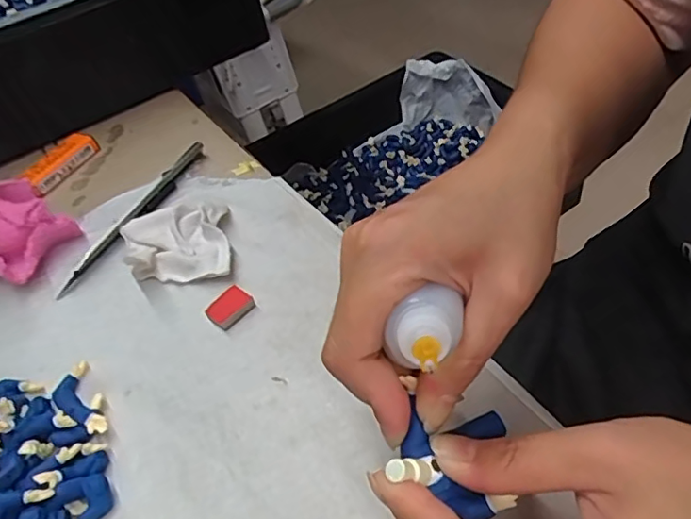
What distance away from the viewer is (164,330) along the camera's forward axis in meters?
0.32

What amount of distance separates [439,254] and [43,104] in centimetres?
41.9

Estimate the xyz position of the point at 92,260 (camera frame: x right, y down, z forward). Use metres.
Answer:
(-0.150, 0.002, 0.363)

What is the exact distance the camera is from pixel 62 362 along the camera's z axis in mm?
315

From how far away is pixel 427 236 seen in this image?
0.553 ft

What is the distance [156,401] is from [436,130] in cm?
58.4

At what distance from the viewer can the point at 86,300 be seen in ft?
1.15

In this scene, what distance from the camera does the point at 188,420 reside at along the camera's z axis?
27.5cm

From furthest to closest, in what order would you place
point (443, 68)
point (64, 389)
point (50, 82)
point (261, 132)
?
point (261, 132)
point (443, 68)
point (50, 82)
point (64, 389)

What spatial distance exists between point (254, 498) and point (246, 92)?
1.16 metres

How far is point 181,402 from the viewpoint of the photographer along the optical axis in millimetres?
282

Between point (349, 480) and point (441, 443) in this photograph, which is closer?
point (441, 443)

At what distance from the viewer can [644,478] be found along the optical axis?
14.5cm

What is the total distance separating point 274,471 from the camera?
24.6cm

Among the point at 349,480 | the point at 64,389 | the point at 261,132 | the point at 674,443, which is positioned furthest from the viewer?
the point at 261,132

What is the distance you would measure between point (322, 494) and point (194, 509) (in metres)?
0.06

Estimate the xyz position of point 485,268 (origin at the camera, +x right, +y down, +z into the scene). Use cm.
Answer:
(4.5, 0.3, 17.4)

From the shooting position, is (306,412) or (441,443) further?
(306,412)

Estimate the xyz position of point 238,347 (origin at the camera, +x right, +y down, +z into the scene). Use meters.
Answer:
(-0.054, 0.046, 0.298)

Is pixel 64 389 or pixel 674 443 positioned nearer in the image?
pixel 674 443

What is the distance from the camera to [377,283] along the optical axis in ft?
0.55

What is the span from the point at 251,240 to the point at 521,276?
0.21 metres

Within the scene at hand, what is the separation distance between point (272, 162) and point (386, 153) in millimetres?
152
